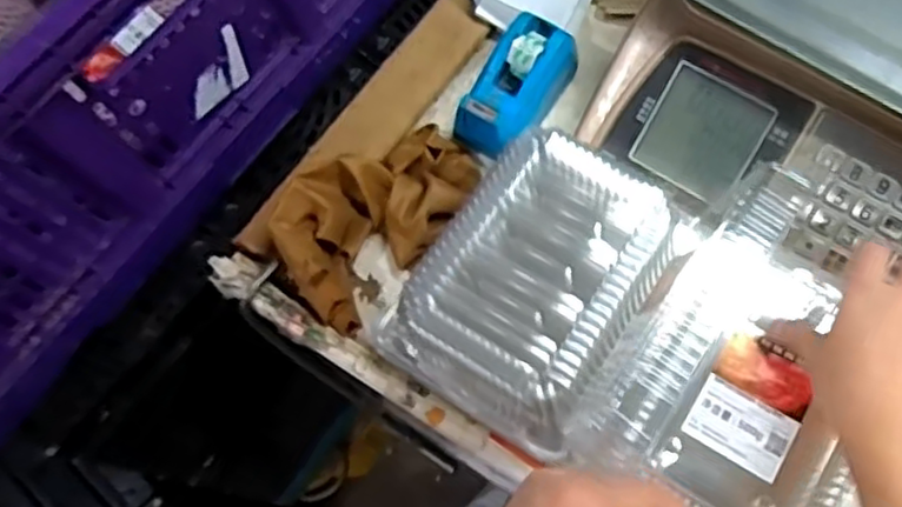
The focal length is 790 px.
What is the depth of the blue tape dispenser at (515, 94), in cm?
61.4
